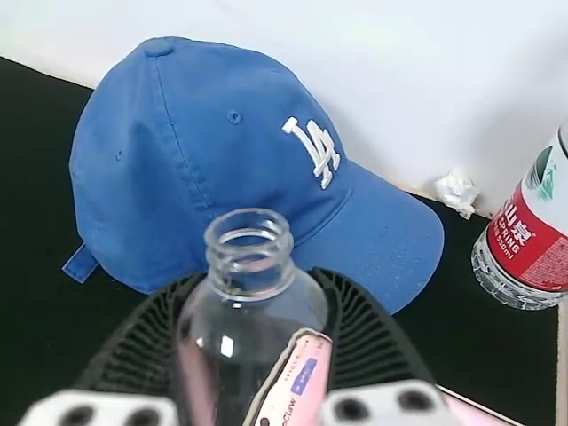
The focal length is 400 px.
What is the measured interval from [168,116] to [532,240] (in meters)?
0.19

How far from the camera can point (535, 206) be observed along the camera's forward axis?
7.40 inches

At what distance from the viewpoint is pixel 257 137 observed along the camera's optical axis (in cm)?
21.5

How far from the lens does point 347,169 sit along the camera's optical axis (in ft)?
0.90

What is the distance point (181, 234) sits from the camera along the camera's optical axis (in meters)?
0.22

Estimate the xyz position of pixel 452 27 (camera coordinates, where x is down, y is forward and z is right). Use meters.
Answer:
(-0.111, 0.246, 0.105)

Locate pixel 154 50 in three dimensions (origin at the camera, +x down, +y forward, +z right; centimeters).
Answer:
(-8.4, 21.1, -6.5)

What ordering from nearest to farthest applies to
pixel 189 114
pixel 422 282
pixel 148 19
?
1. pixel 189 114
2. pixel 422 282
3. pixel 148 19

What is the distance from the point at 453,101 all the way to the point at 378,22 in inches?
2.99

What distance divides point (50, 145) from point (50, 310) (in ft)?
0.49

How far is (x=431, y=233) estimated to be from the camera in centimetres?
27.2

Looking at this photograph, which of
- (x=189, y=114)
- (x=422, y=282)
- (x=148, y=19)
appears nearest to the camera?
(x=189, y=114)

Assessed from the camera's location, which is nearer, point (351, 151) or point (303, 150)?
point (303, 150)

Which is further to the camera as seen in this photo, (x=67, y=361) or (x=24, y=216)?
(x=24, y=216)

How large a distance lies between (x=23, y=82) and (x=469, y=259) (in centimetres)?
41.1

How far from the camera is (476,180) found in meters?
0.32

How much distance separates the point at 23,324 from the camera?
0.800 feet

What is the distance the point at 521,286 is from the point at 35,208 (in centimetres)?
32.0

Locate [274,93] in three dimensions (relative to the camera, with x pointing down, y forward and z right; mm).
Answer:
(-65, 226, -3)

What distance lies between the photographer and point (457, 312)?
25.1 centimetres

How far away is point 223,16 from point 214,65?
4.08 inches

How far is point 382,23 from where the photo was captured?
260 mm

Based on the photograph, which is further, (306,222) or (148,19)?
(148,19)
